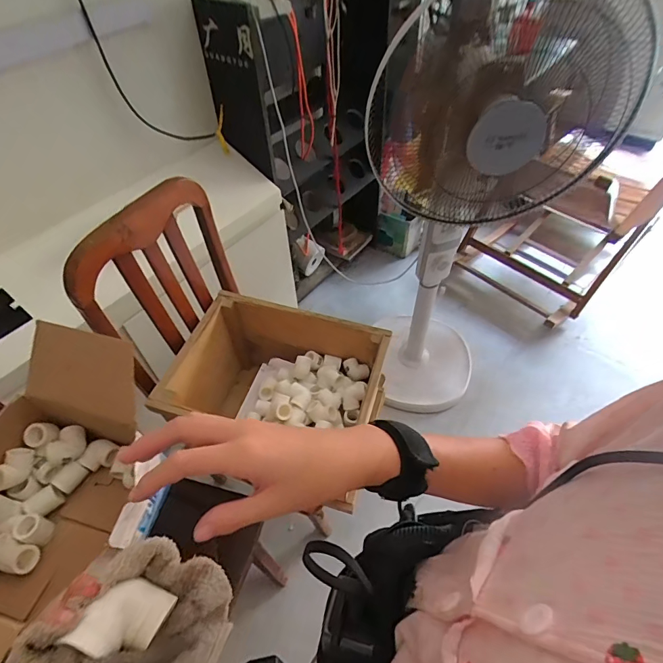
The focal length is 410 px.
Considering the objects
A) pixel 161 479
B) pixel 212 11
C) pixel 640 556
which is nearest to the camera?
pixel 640 556

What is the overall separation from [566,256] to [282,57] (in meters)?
1.515

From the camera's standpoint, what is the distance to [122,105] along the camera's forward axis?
0.944m

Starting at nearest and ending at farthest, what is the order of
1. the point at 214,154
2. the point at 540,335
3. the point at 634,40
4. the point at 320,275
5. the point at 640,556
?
1. the point at 640,556
2. the point at 634,40
3. the point at 214,154
4. the point at 540,335
5. the point at 320,275

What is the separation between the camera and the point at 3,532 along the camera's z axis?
0.551 meters

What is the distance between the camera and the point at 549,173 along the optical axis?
32.59 inches

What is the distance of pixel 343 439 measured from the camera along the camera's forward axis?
0.275m

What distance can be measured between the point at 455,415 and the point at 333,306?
0.701 m

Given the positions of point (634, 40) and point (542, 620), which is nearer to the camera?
point (542, 620)

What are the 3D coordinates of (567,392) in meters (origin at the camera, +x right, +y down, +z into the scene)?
(0.891, 0.231, 1.554)

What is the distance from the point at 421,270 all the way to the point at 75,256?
88.5cm

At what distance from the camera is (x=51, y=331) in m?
0.568

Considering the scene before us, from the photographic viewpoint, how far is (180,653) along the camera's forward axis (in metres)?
0.251

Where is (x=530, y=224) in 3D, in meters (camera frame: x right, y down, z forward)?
(0.932, -0.502, 1.928)

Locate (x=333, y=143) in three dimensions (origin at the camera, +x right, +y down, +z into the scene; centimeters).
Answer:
(0.6, -69.5, 152.6)

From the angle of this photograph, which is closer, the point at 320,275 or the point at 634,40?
the point at 634,40

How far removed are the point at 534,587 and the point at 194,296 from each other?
0.830 m

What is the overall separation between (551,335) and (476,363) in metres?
0.313

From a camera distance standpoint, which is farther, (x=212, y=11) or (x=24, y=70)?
(x=212, y=11)

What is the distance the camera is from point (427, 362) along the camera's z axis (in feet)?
5.203

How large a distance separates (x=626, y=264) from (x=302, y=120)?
55.45 inches

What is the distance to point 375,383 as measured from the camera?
0.764m

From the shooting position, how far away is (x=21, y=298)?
0.898m
